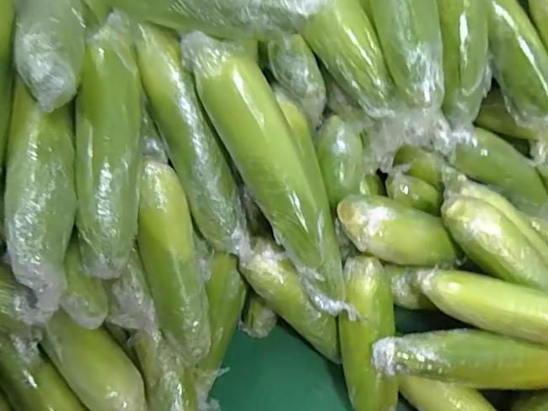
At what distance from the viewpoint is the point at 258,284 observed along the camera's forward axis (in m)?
0.467

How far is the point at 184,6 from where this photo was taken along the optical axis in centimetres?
36.2

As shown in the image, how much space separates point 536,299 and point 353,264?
0.182 metres

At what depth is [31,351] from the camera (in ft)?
1.418

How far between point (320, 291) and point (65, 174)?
0.256 metres

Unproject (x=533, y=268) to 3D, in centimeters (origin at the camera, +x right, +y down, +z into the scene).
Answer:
(26.9, 6.6, 49.4)

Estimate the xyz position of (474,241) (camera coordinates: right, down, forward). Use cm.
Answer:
(20.6, 3.8, 48.8)

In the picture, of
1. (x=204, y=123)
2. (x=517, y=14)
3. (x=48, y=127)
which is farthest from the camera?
(x=517, y=14)

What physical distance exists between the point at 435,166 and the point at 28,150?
0.446 m

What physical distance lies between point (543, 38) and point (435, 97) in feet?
0.634

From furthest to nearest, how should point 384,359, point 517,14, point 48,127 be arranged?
point 517,14
point 384,359
point 48,127

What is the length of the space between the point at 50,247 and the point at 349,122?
301mm

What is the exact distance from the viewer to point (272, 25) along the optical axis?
13.86 inches

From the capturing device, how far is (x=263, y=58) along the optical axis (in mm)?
454

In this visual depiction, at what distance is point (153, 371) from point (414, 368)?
10.34 inches

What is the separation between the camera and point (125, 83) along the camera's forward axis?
1.282ft

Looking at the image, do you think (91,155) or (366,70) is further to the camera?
(366,70)

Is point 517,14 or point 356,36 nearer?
point 356,36

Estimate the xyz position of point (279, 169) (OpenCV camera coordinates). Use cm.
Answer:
(0.5, -3.1, 39.5)

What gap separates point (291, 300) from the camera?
475 mm

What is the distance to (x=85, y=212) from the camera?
36.9cm

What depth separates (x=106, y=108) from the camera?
380 mm

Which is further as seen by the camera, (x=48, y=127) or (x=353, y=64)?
(x=353, y=64)
